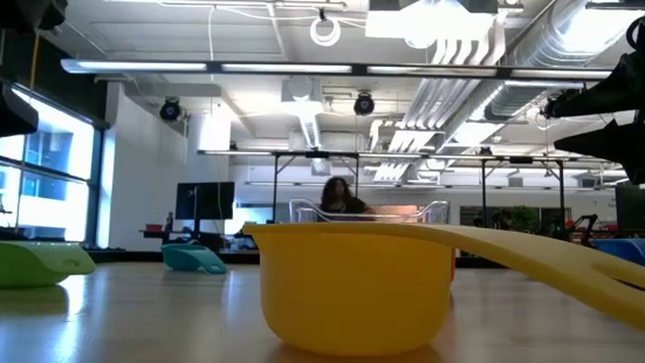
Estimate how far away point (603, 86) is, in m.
0.393
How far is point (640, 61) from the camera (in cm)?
36.6
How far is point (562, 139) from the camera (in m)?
0.448
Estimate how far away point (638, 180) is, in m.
0.439
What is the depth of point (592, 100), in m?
0.391
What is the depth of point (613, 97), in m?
0.375
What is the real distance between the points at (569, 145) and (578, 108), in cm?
5.5
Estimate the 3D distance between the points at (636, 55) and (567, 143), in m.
0.114
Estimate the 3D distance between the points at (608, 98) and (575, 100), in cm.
3.2
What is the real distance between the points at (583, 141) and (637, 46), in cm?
10.4
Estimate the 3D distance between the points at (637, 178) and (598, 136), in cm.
6.5
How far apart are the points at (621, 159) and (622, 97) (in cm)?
8.5
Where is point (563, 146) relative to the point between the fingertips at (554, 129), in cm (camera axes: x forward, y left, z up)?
0.7, -1.5, -1.9
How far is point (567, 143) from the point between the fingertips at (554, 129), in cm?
2.6
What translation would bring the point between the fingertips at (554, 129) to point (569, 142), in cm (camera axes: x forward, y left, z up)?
0.8, -2.2, -1.3
